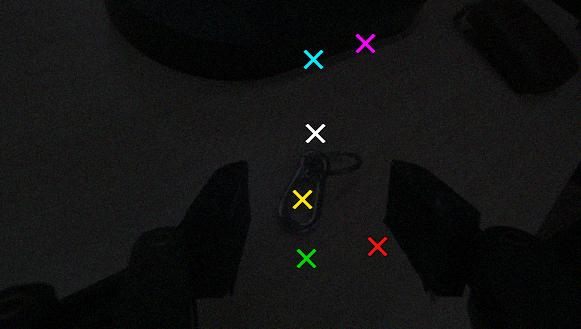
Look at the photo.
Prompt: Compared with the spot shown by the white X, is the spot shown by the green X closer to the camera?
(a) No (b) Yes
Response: b

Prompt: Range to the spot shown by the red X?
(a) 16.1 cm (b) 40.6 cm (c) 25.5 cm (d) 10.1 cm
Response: a

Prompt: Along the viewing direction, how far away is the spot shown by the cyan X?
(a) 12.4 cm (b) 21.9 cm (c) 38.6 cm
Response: b

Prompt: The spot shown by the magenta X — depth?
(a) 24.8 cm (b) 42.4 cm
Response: a

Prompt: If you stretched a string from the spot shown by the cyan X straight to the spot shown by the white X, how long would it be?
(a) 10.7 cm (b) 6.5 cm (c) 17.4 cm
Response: b

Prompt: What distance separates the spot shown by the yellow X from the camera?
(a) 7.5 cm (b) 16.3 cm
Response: b

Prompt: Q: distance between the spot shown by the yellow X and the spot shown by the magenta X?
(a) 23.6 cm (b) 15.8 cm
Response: b

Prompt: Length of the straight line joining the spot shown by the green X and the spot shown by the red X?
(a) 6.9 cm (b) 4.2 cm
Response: b

